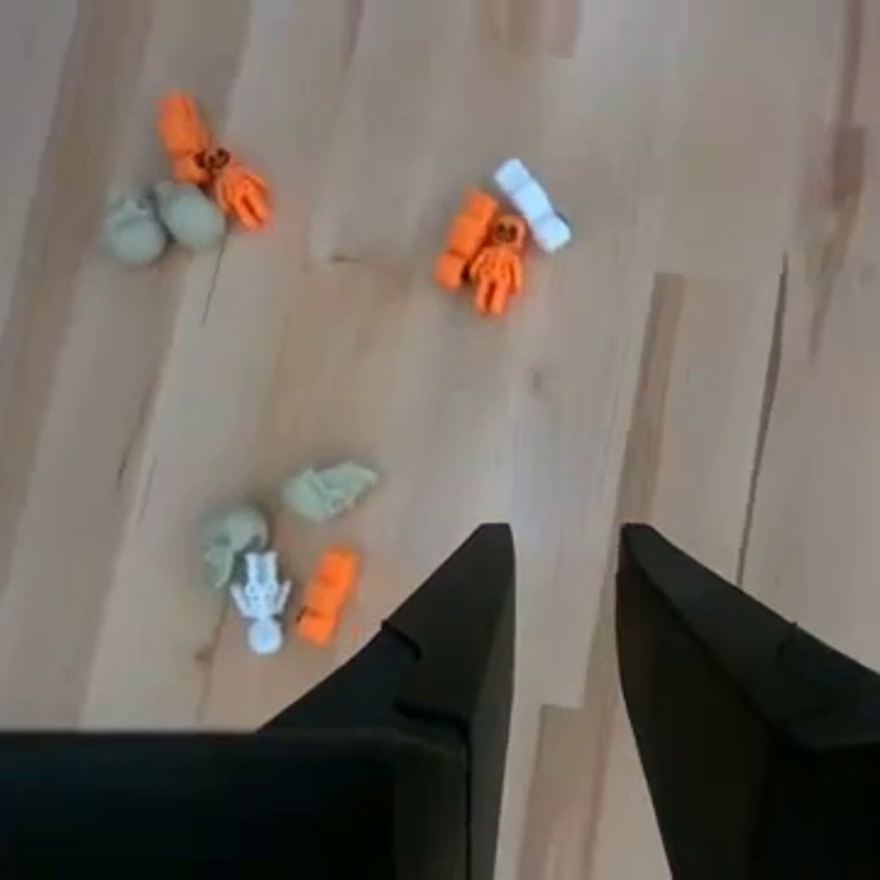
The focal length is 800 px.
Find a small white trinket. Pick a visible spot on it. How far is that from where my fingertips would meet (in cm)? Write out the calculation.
Where the fingertips would meet: at (582, 574), depth ≈ 10.9 cm
Small white trinket: at (260, 595), depth ≈ 27.5 cm
Forward = object depth − fingertip depth = 27.5 − 10.9 = 16.6 cm
Right of the fingertips ≈ -9.5 cm
Down from the fingertips ≈ 3.6 cm
Straight-line distance = √(forward² + right² + down²) = √(16.6² + (-9.5)² + 3.6²) = 19.5 cm
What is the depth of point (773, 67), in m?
0.292
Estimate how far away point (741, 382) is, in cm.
27.6
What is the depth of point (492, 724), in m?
0.075
